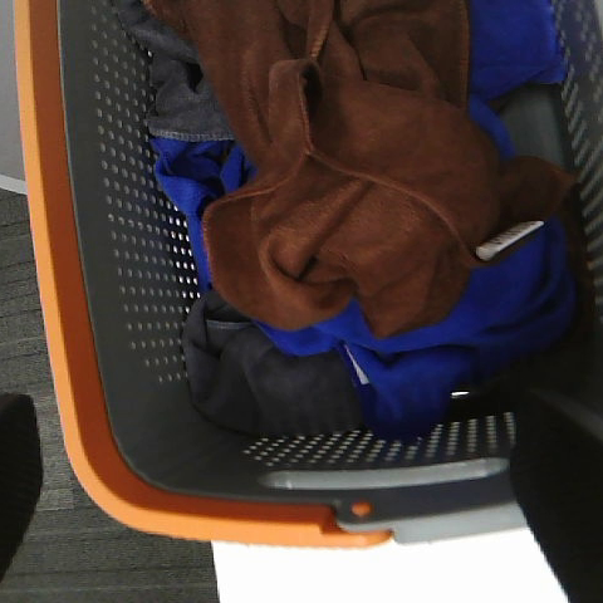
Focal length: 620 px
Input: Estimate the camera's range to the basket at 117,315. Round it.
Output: 13 inches
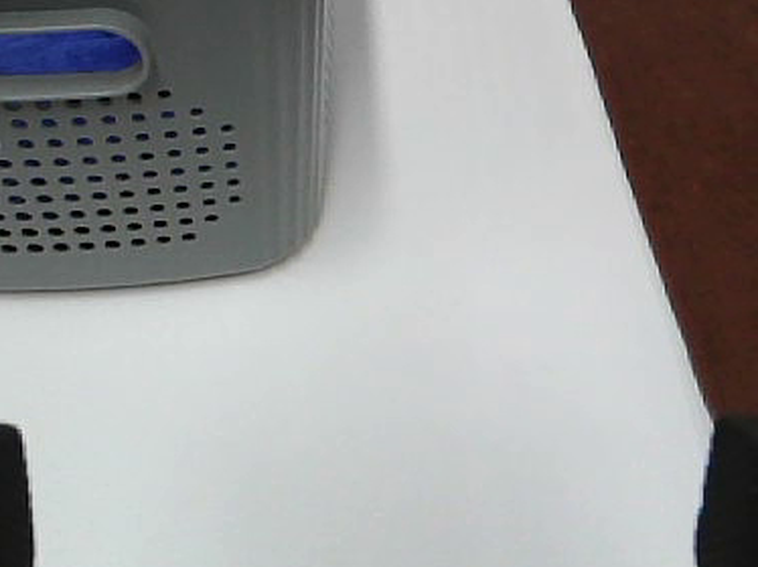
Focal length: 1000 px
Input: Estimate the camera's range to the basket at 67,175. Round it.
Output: 15 inches
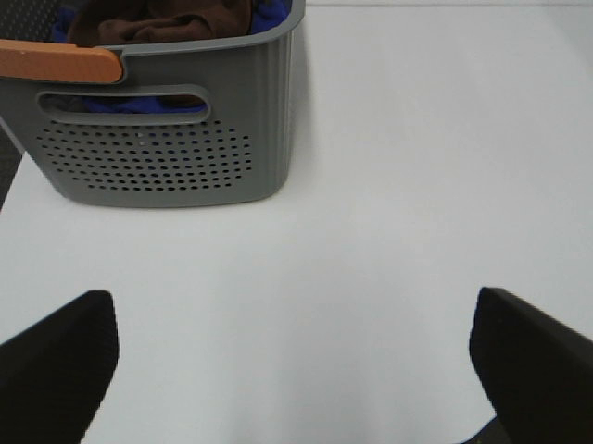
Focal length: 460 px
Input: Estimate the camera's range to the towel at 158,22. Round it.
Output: 17 inches
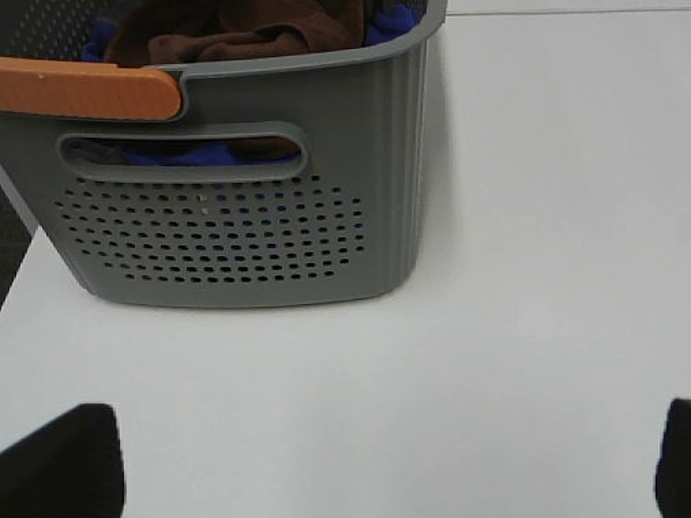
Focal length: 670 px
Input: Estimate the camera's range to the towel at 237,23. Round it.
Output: 18 inches
